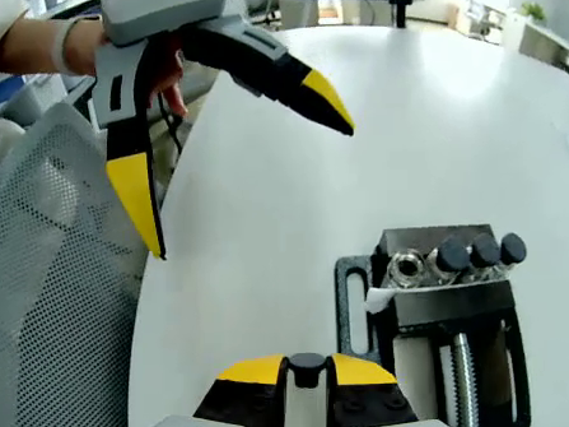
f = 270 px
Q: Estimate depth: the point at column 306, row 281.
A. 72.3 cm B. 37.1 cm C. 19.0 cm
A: C
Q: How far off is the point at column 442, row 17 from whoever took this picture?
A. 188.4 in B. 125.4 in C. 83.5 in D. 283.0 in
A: B
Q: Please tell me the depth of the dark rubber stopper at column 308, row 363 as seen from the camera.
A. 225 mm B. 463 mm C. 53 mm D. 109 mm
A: D
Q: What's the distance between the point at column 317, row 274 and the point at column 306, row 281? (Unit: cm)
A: 1.0 cm
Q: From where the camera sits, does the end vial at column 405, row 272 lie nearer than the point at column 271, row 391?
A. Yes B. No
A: B
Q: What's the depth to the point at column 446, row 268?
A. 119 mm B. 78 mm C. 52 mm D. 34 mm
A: A
